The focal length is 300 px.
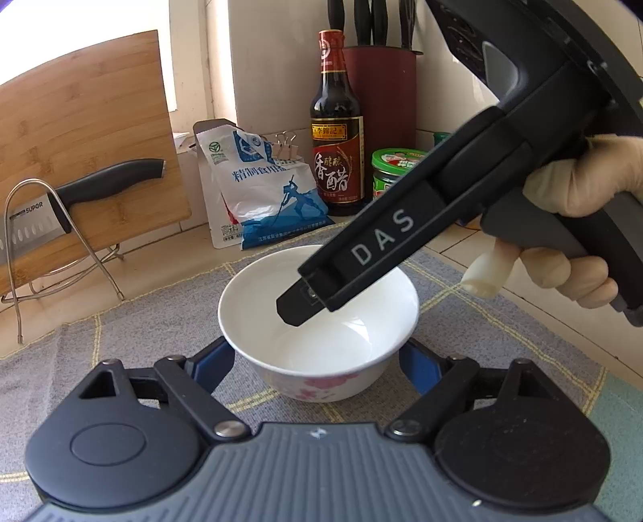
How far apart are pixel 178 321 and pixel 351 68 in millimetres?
355

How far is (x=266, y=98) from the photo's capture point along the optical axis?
0.373m

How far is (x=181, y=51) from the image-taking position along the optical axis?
345 mm

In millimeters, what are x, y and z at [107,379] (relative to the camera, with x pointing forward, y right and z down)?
(76, -70, 36)

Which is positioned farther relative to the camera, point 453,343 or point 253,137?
point 253,137

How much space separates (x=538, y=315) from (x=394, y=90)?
0.331 meters

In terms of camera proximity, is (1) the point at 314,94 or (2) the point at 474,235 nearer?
(2) the point at 474,235

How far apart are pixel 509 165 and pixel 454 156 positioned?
0.017 meters

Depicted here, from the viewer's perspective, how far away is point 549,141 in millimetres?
67

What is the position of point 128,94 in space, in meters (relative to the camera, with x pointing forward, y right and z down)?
(0.238, -0.209, -0.193)

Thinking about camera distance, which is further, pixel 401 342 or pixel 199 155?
pixel 199 155

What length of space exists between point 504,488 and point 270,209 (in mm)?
317

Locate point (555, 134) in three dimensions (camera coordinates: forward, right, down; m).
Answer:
(0.065, 0.075, -0.043)

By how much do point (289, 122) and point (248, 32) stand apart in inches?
6.12

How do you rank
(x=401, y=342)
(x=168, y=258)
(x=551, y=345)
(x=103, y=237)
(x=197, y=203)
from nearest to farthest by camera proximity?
(x=401, y=342), (x=551, y=345), (x=103, y=237), (x=168, y=258), (x=197, y=203)

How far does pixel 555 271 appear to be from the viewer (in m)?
0.096

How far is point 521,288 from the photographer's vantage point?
0.241m

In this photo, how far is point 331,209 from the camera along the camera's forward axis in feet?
1.275

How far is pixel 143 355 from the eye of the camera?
0.198 meters

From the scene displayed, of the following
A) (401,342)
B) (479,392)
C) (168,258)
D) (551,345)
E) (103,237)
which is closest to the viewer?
(479,392)

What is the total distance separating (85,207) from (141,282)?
0.339 feet

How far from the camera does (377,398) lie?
16.5 cm

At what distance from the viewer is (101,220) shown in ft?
0.789
